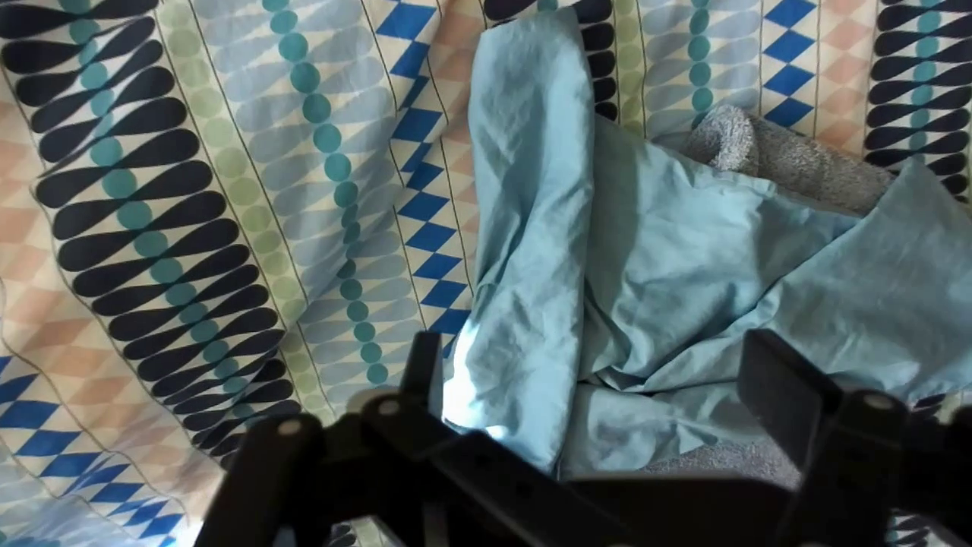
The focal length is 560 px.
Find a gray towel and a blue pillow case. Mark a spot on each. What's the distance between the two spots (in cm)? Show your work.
Gray towel: at (820, 169), depth ≈ 42.3 cm
Blue pillow case: at (683, 251), depth ≈ 41.7 cm
Gap in the image plane ≈ 12.3 cm
Depth gap = 42.3 − 41.7 = 0.6 cm
Straight-line distance = √(gap in the image plane² + depth gap²) = √(12.3² + 0.6²) = 12.3 cm
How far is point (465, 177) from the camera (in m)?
0.44
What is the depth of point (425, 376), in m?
0.13
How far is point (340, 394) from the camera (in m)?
0.48
